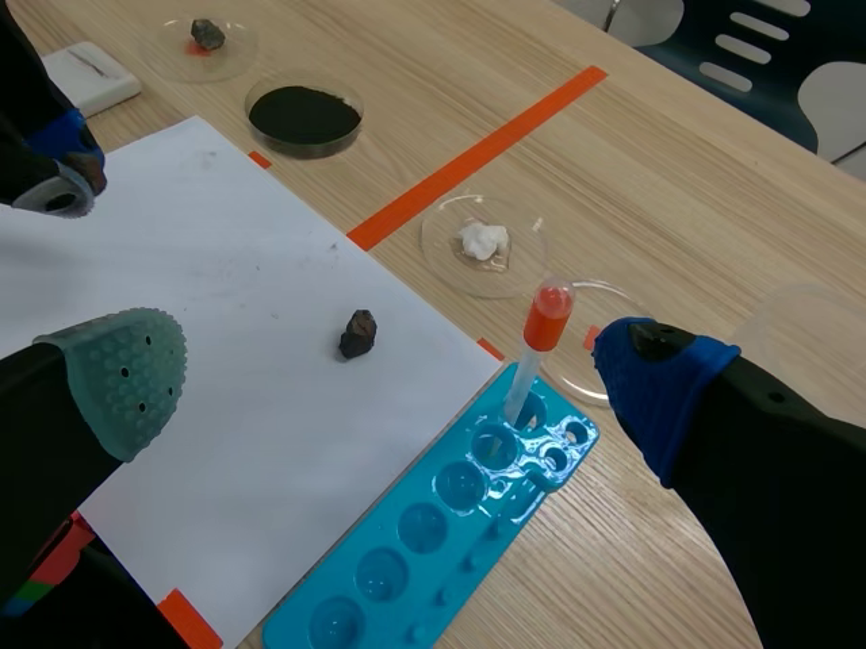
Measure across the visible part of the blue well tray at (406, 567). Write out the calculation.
Real size ≈ 6.2 cm
Edges: (384, 493), (479, 584)
Size in pixels = sqrt((479 - 384)^2 + (584 - 493)^2) = 132 px
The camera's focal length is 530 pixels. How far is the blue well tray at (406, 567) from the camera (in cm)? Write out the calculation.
Distance = focal length * real size / size in pixels = 530 * 6.2 / 132 = 24.9 cm
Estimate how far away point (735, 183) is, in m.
0.451
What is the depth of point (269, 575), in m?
0.251
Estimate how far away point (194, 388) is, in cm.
29.2
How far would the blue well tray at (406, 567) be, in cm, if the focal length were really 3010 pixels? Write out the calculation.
Distance = focal length * real size / size in pixels = 3010 * 6.2 / 132 = 141.4 cm
